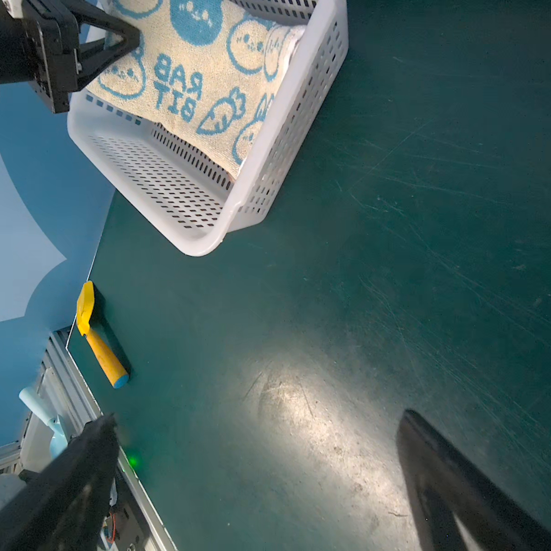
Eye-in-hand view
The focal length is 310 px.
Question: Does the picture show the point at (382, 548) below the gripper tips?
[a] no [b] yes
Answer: b

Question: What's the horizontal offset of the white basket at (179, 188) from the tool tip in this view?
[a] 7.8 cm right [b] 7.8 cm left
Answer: b

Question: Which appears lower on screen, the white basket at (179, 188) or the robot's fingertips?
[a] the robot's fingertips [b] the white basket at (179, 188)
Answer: a

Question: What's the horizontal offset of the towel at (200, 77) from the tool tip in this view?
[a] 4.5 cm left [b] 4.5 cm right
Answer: a

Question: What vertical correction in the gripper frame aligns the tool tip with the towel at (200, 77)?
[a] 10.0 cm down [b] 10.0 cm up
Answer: b

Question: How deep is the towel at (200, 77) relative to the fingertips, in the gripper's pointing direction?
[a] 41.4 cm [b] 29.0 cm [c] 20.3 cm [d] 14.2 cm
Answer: b

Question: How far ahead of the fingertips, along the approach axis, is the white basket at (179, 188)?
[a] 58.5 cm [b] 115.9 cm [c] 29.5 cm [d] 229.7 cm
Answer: c

